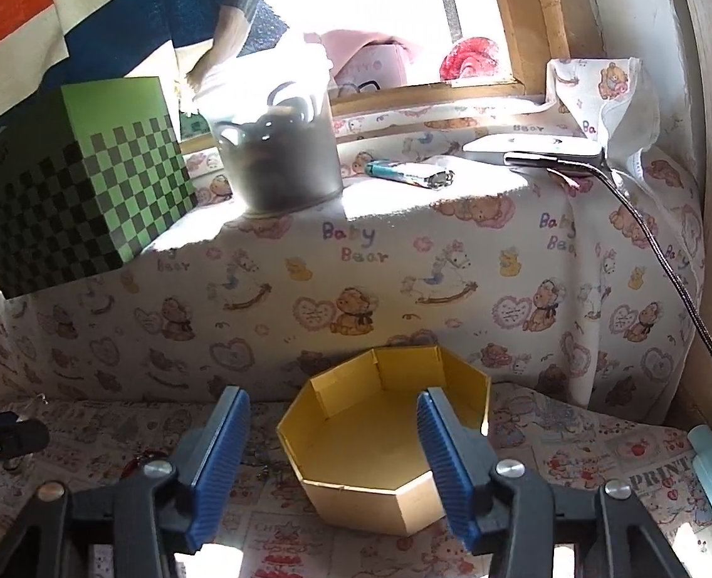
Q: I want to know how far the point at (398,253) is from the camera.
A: ~21.9 cm
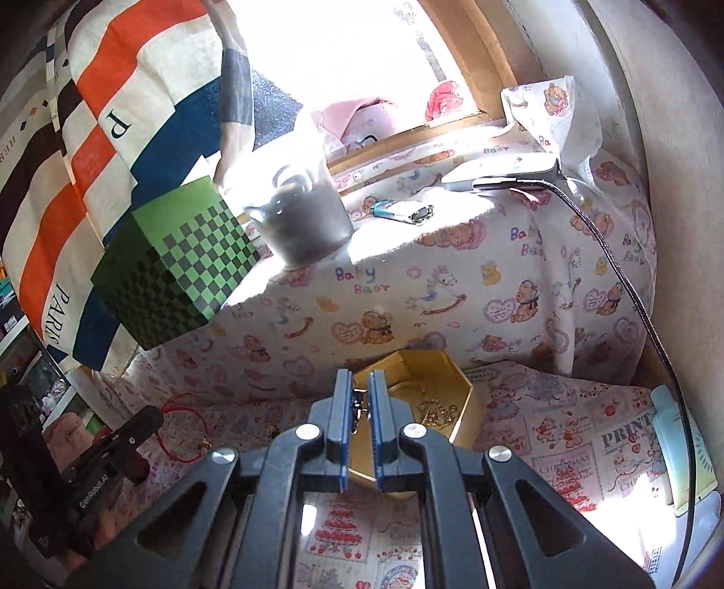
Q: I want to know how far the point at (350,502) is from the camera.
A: ~17.8 cm
